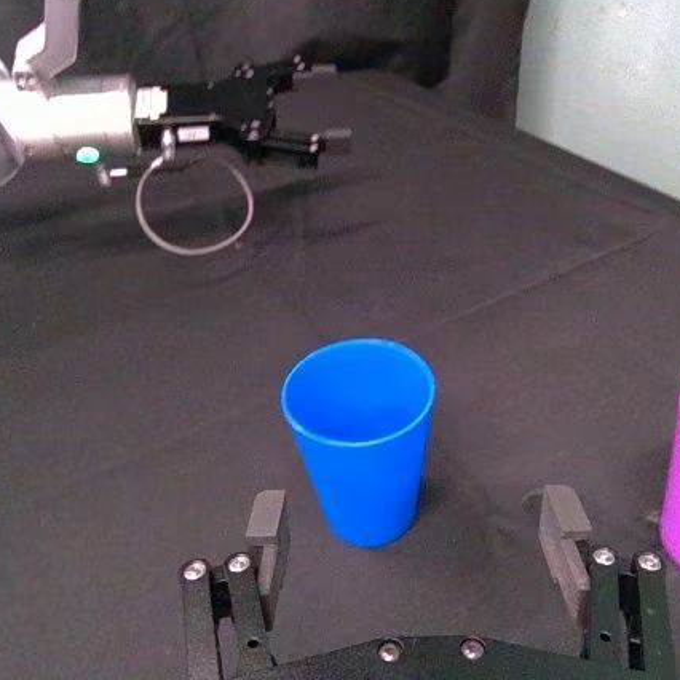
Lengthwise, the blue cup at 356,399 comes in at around 3.7 inches.
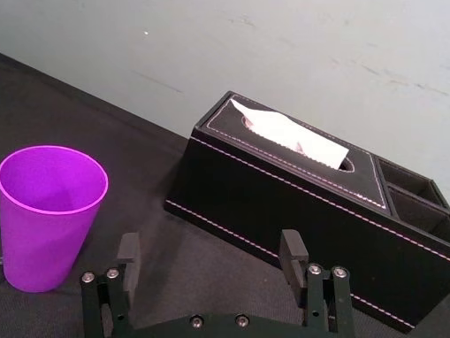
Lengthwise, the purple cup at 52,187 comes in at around 3.7 inches.
